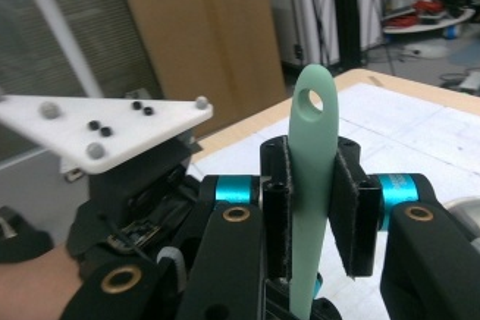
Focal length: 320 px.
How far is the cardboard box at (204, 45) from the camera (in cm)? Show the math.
Actual size ≈ 74.9 cm
Endpoints: (153, 64), (272, 22)
Size in pixels = sqrt((272 - 153)^2 + (64 - 22)^2) = 126 px
Depth = focal length * actual size / size in pixels = 320 * 74.9 / 126 = 190.2 cm
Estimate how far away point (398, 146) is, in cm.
46.4
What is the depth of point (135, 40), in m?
2.272
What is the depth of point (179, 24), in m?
1.697
